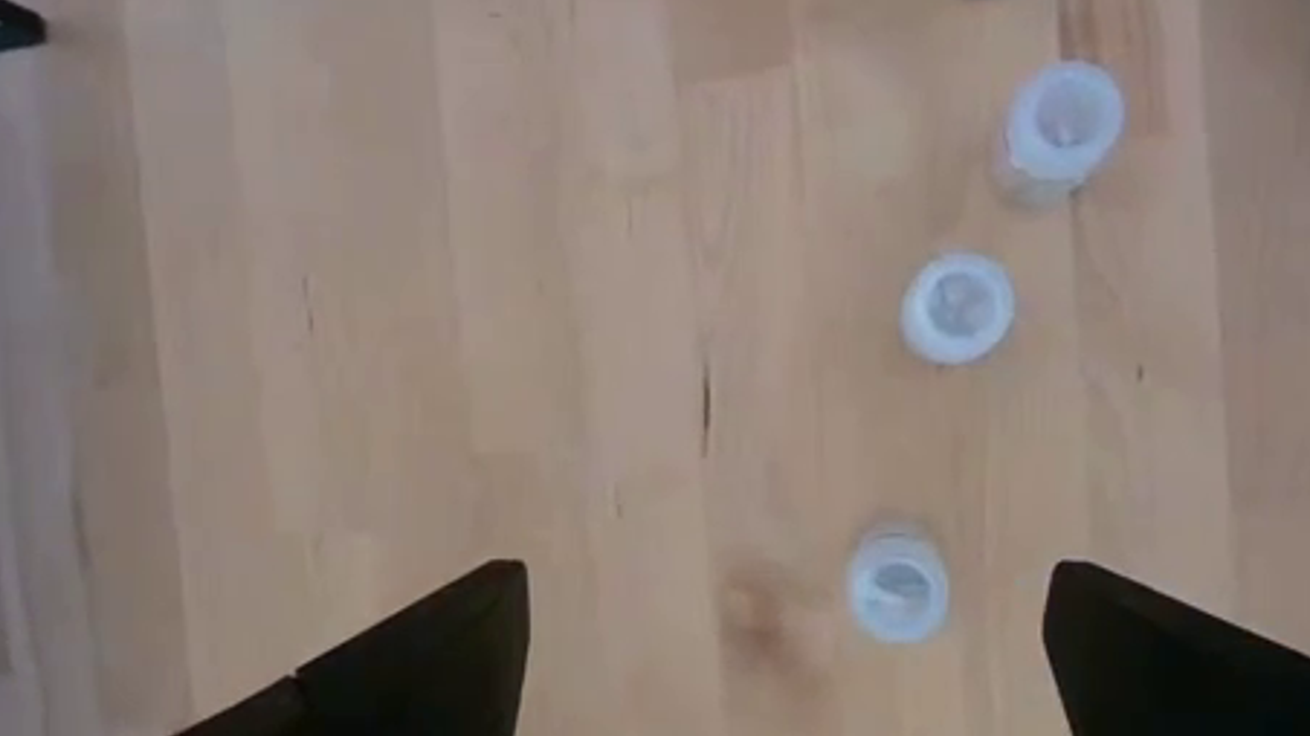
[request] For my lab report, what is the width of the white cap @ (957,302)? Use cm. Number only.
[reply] 3
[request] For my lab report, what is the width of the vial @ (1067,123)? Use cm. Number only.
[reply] 3
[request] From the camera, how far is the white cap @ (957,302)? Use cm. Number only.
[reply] 29
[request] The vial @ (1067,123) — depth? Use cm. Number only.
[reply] 28
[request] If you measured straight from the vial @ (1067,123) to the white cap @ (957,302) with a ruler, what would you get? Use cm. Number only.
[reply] 6
